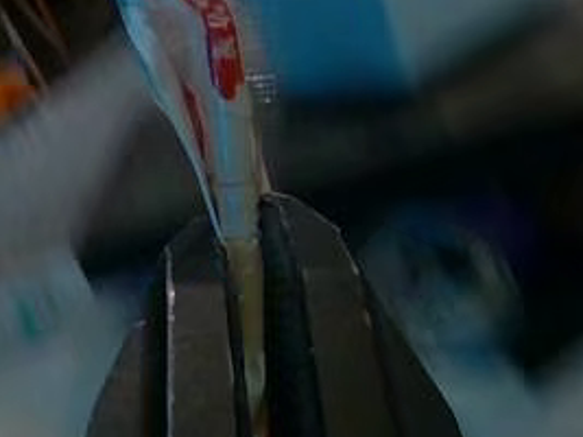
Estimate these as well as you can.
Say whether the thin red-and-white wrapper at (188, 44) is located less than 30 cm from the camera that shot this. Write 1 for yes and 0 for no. 1
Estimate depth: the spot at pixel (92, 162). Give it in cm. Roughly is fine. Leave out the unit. 38
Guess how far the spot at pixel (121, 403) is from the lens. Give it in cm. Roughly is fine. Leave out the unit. 8
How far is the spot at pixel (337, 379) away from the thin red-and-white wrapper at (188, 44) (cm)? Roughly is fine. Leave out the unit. 5
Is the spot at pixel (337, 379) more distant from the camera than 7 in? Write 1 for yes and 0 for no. 0
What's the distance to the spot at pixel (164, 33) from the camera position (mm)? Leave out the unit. 109
